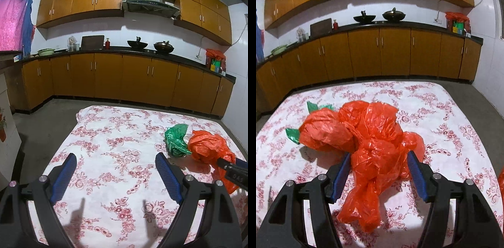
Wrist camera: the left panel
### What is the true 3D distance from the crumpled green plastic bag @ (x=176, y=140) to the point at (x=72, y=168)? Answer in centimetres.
21 cm or so.

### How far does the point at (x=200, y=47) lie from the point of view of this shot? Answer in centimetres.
Around 148 cm.

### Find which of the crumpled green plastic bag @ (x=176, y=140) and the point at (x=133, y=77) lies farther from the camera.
The point at (x=133, y=77) lies farther out.

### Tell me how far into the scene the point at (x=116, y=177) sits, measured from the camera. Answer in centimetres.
Its depth is about 18 cm.

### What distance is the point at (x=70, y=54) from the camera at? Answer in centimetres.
Depth: 131 cm.

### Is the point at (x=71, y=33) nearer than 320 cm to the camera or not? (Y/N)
Y

